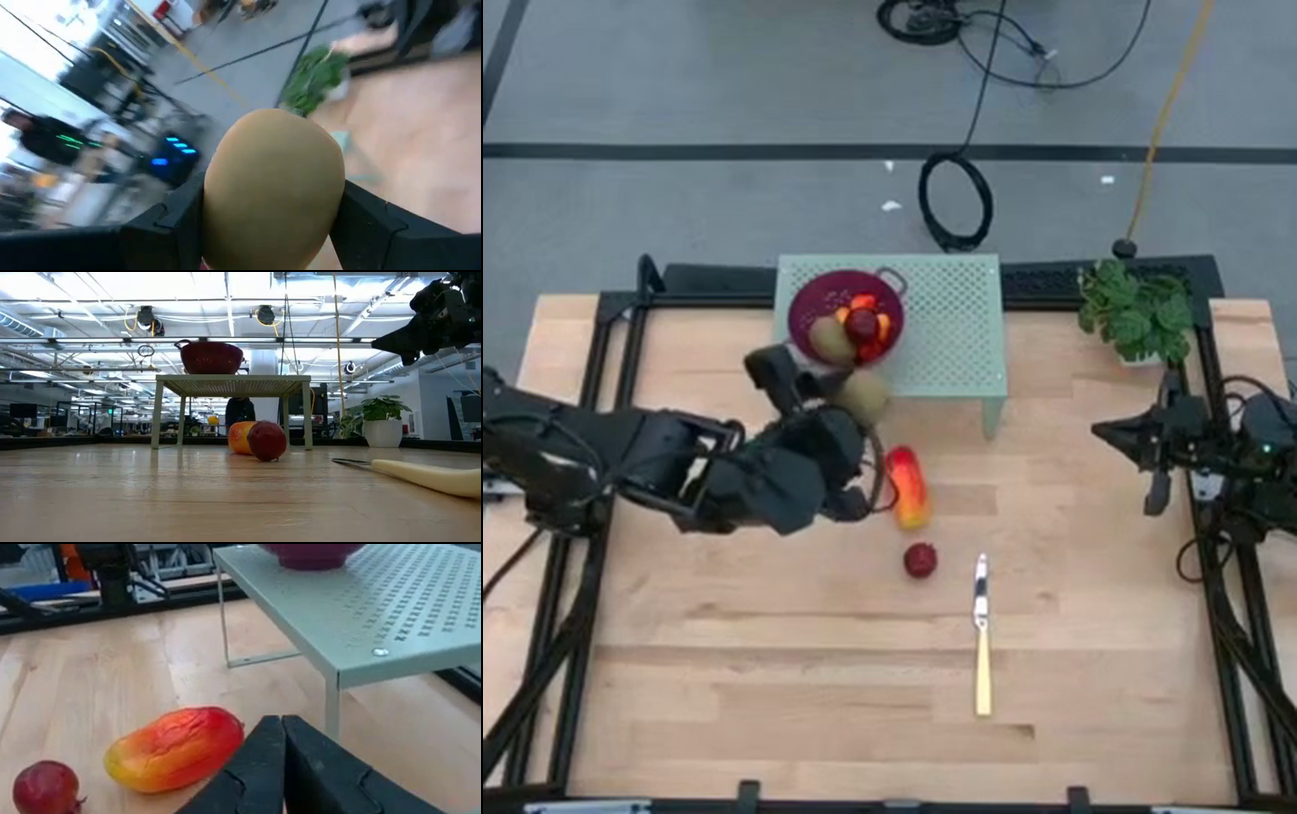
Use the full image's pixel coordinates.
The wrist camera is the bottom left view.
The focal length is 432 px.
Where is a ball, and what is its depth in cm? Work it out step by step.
Location: (47, 790)
Endpoints: (12, 791), (78, 791)
Size in the image = 78 − 12 = 66 px
Physical size ≈ 4.9 cm
Distance from the camera = focal length × physical size ÷ size in the image = 432 × 4.9 ÷ 66 = 32.1 cm
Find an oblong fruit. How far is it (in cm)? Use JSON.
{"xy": [174, 749], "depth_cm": 35.6}
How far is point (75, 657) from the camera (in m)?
0.634
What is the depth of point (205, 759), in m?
0.366
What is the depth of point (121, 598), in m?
0.757
